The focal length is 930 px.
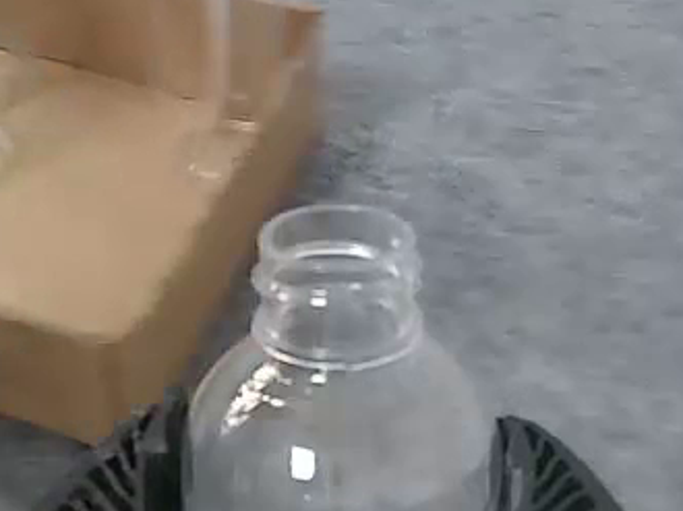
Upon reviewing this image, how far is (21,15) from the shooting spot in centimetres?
43.7

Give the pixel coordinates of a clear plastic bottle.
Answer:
(332, 381)

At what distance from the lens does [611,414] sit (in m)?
0.329

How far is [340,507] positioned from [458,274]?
0.256 metres

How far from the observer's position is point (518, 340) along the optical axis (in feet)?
1.137

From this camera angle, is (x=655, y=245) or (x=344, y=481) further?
(x=655, y=245)

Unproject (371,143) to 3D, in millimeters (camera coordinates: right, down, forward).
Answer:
(14, -50, 419)

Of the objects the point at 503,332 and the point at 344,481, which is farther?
the point at 503,332

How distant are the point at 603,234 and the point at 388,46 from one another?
152 millimetres

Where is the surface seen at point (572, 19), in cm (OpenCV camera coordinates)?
(12.1, -12.4, 48.6)

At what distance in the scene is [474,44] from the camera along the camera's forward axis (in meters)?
0.469

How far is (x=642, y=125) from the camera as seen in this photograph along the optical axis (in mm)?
436

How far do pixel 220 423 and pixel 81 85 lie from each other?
351mm

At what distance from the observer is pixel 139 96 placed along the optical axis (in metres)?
0.439

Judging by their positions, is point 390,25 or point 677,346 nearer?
point 677,346

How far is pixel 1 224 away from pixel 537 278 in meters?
0.218

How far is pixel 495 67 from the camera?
0.458 meters

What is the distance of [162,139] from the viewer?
16.62 inches
